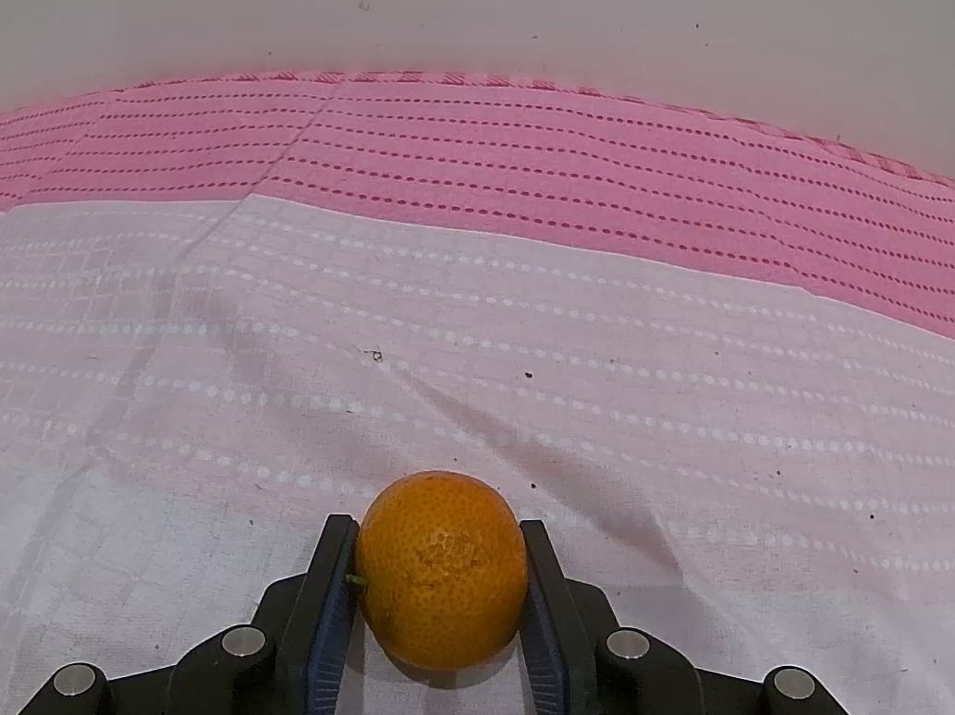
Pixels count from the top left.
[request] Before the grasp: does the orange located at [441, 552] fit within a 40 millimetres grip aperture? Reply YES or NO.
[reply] YES
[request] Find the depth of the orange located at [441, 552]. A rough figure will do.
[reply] 9 centimetres
